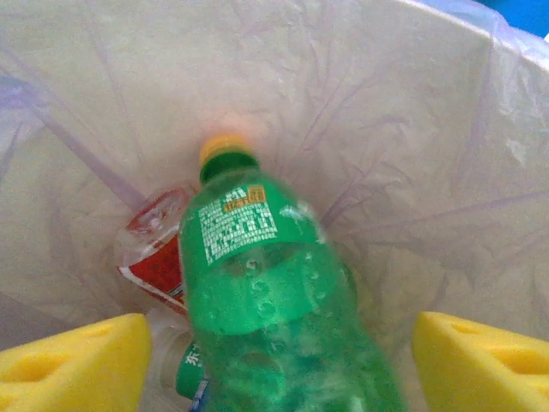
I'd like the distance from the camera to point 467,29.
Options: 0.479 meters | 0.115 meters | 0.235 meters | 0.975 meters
0.115 meters
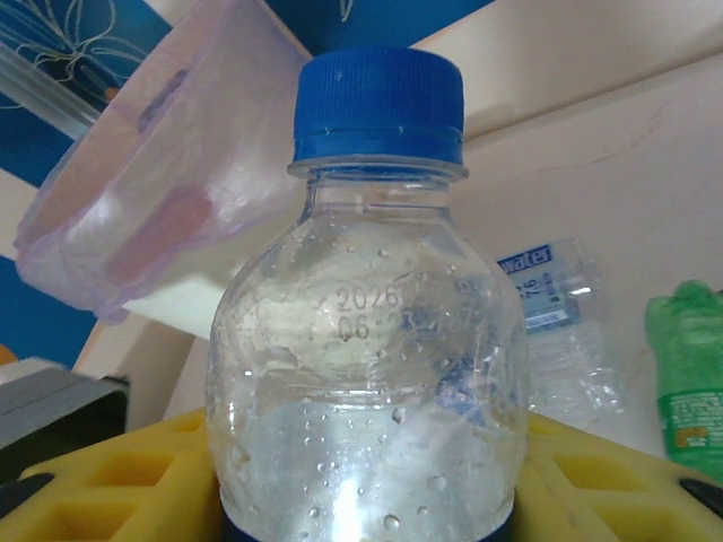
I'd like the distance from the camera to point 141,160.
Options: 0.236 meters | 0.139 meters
0.236 meters
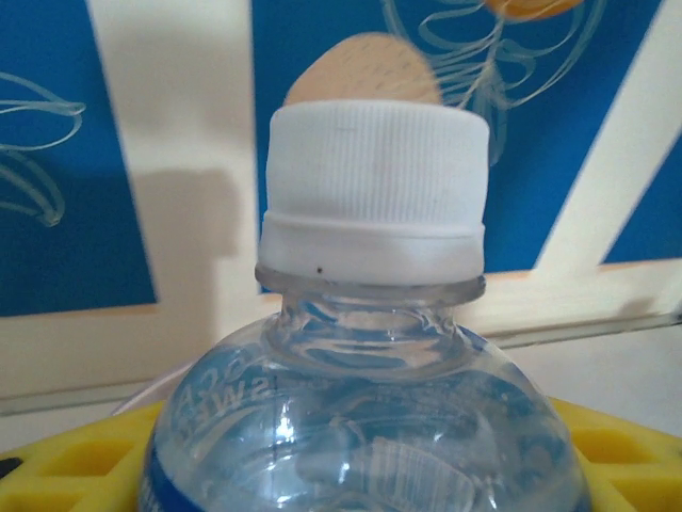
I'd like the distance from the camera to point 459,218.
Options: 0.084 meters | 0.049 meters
0.084 meters
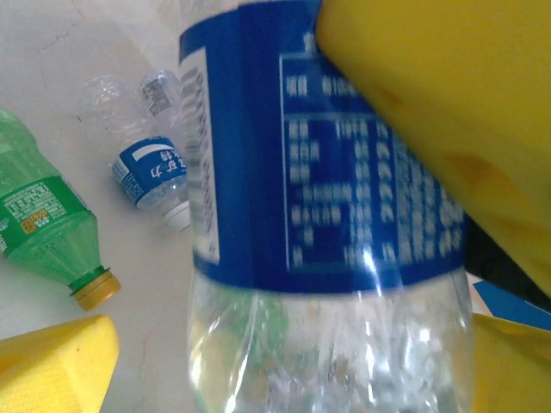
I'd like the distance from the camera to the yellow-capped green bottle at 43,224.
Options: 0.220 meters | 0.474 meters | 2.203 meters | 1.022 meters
0.220 meters
